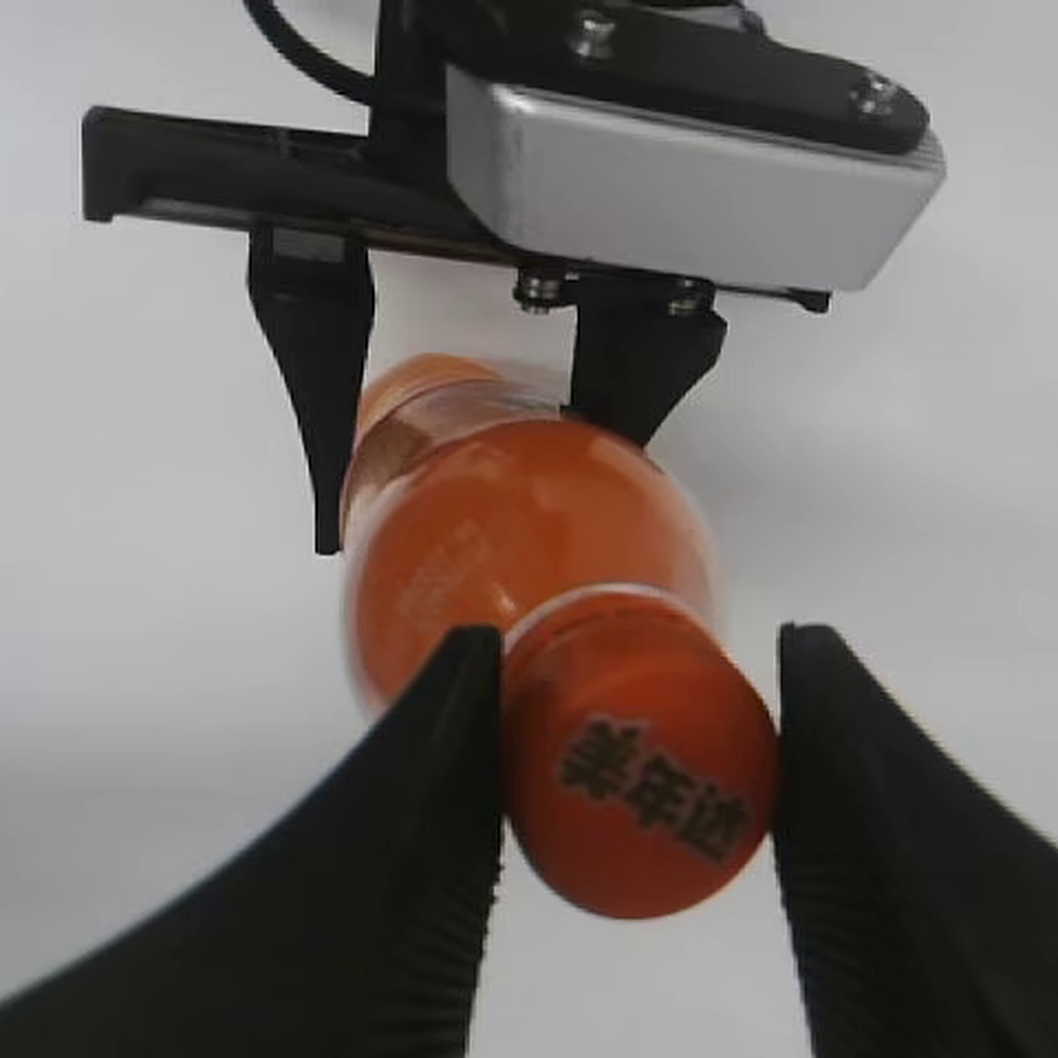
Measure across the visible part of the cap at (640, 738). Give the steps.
Real size ≈ 3.5 cm
Edge pixels: (640, 591), (640, 918)
Size in pixels = 918 − 591 = 327 px
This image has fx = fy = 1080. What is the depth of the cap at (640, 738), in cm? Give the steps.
Distance = focal length × real size ÷ size in pixels = 1080 × 3.5 ÷ 327 = 11.6 cm
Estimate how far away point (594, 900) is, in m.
0.113
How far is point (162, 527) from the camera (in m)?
0.326
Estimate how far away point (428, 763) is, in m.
0.089
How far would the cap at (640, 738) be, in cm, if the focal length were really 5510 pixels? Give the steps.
Distance = focal length × real size ÷ size in pixels = 5510 × 3.5 ÷ 327 = 59.0 cm
